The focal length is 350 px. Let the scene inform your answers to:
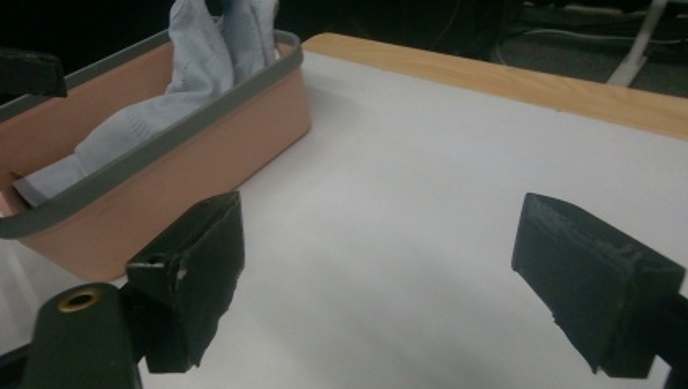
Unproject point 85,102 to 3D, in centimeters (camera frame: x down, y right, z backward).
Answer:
(-9.3, -26.3, -35.6)

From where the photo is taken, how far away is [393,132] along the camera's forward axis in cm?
34.3

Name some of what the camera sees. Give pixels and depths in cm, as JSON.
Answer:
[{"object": "tub", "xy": [179, 162], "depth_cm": 26.1}]

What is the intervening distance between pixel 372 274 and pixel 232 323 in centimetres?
9.8

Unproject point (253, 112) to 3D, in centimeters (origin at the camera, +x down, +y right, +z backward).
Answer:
(-6.8, -7.5, -29.4)

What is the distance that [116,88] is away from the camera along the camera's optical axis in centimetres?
37.2

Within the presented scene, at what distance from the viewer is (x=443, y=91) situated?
0.38 metres

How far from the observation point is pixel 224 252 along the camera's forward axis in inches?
3.20

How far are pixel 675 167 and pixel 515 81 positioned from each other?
18.7 centimetres

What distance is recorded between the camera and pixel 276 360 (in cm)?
21.1

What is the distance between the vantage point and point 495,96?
35.5 cm

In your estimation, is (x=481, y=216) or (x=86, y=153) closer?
(x=481, y=216)

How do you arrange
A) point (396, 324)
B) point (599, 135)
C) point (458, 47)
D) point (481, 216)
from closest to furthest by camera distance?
point (396, 324)
point (481, 216)
point (599, 135)
point (458, 47)

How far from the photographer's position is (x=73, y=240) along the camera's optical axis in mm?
231

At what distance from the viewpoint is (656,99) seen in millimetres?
341

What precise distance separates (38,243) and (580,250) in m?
0.28

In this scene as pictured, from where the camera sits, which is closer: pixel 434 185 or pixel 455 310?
pixel 455 310

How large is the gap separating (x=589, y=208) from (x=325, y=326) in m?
0.20
